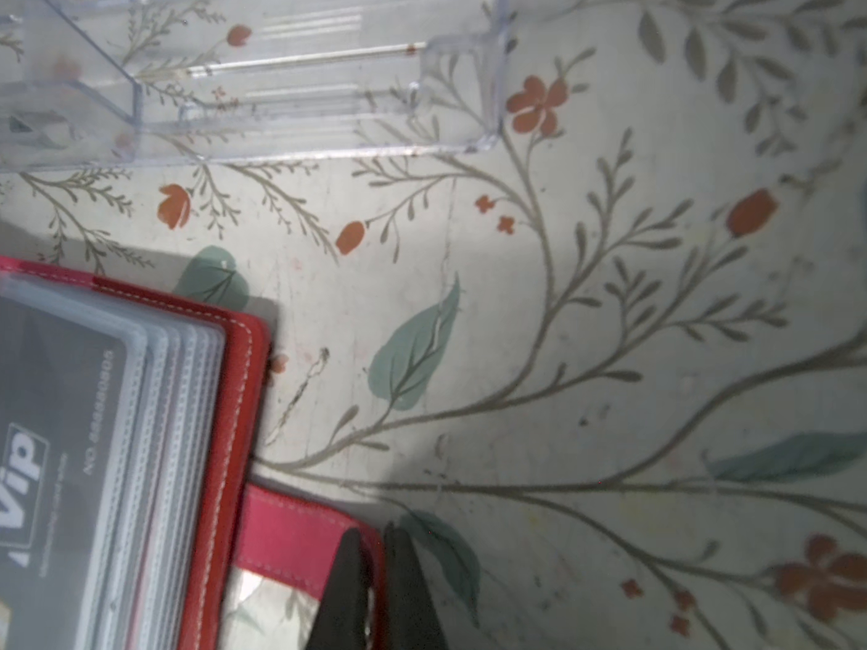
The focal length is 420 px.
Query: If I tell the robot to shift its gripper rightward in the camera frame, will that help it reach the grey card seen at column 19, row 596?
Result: no
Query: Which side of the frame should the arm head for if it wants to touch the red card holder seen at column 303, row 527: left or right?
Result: left
